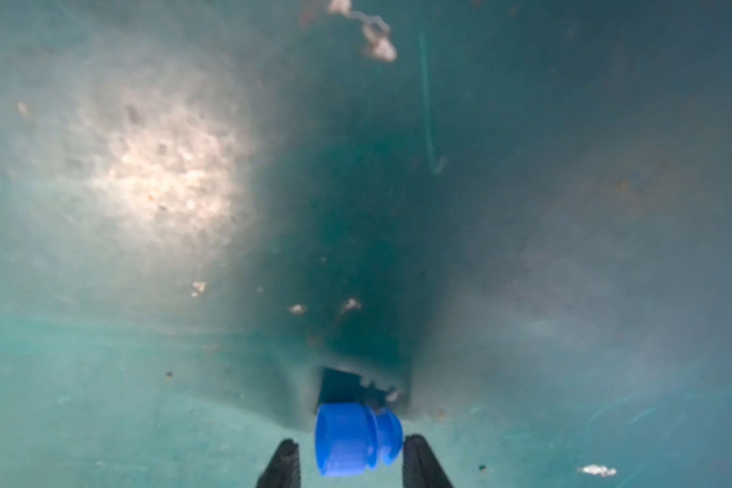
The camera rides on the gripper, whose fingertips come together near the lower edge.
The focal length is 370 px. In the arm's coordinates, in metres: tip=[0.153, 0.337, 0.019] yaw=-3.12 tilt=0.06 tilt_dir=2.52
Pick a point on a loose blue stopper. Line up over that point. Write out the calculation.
Loose blue stopper: at (356, 438)
Going straight down, the gripper lands at: (345, 464)
Offset right in the picture: about 0.002 m
Offset up in the picture: about 0.012 m
Picture right, in the arm's axes = (cos(yaw), sin(yaw)) = (cos(-3.12), sin(-3.12)) = (-1.000, -0.022)
Picture up, in the arm's axes = (-sin(yaw), cos(yaw)) = (0.022, -1.000)
Move = offset right * picture right + offset up * picture up = 0.002 * (-1.000, -0.022) + 0.012 * (0.022, -1.000) = (-0.002, -0.012) m
New position = tip + move = (0.153, 0.337) + (-0.002, -0.012) = (0.151, 0.325) m
Distance to move = sqrt((-0.002)^2 + (-0.012)^2) = 0.012 m
Already lined up (within 0.02 m)? 0.012 < 0.02, so yes
